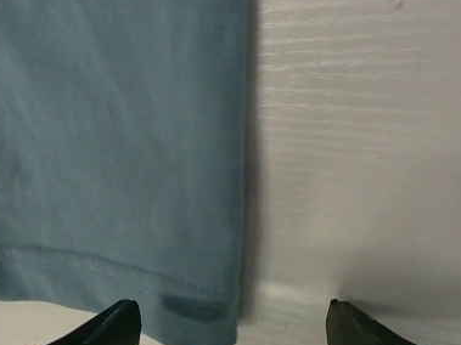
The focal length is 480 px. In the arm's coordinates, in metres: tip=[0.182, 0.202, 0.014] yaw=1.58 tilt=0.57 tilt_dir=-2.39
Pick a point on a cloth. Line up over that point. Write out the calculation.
Cloth: pixel (48, 112)
Spot straight below the gripper: (249, 290)
Gap right in the picture ~ -0.072 m
Gap up in the picture ~ 0.055 m
Picture right, in the arm's axes = (cos(yaw), sin(yaw)) = (cos(1.58), sin(1.58)) = (-0.009, 1.000)
Picture up, in the arm's axes = (-sin(yaw), cos(yaw)) = (-1.000, -0.009)
Move = gap right * picture right + gap up * picture up = -0.072 * (-0.009, 1.000) + 0.055 * (-1.000, -0.009) = (-0.054, -0.072) m
Goal = tip + move = (0.182, 0.202) + (-0.054, -0.072) = (0.128, 0.130) m
Distance to move = sqrt((-0.054)**2 + (-0.072)**2) = 0.090 m
Lined up before the move (within 0.02 m)? 0.090 >= 0.02, so no
